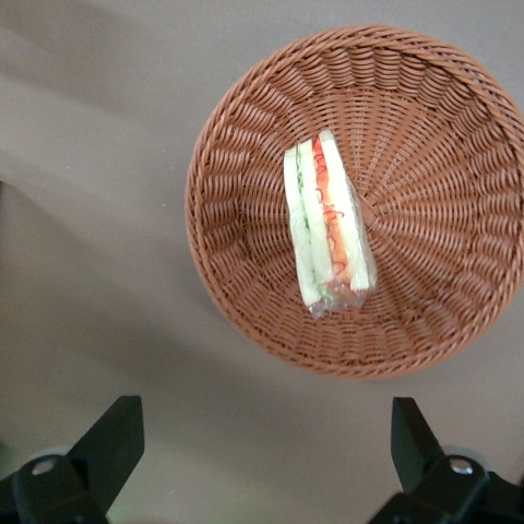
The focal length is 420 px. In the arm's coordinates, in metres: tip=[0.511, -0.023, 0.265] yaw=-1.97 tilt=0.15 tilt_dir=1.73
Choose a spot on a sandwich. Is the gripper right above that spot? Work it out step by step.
Sandwich: pixel (328, 223)
Where the gripper would land: (307, 295)
Offset right in the image ≈ 0.013 m
Offset up in the image ≈ 0.047 m
Image right, in the arm's axes = (cos(yaw), sin(yaw)) = (cos(-1.97), sin(-1.97)) = (-0.389, -0.921)
Image up, in the arm's axes = (-sin(yaw), cos(yaw)) = (0.921, -0.389)
Move = offset right * image right + offset up * image up = 0.013 * (-0.389, -0.921) + 0.047 * (0.921, -0.389) = (0.038, -0.030) m
Goal = tip + move = (0.511, -0.023) + (0.038, -0.030) = (0.549, -0.053) m
Distance to move = sqrt(0.038^2 + (-0.030)^2) = 0.048 m
Lined up (within 0.02 m)? 0.048 >= 0.02, so no
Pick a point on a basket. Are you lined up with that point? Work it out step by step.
Basket: pixel (442, 143)
Where the gripper would land: (307, 295)
Offset right in the image ≈ 0.106 m
Offset up in the image ≈ 0.106 m
Image right, in the arm's axes = (cos(yaw), sin(yaw)) = (cos(-1.97), sin(-1.97)) = (-0.389, -0.921)
Image up, in the arm's axes = (-sin(yaw), cos(yaw)) = (0.921, -0.389)
Move = offset right * image right + offset up * image up = 0.106 * (-0.389, -0.921) + 0.106 * (0.921, -0.389) = (0.056, -0.139) m
Goal = tip + move = (0.511, -0.023) + (0.056, -0.139) = (0.567, -0.162) m
Distance to move = sqrt(0.056^2 + (-0.139)^2) = 0.150 m
Lined up (within 0.02 m)? 0.150 >= 0.02, so no
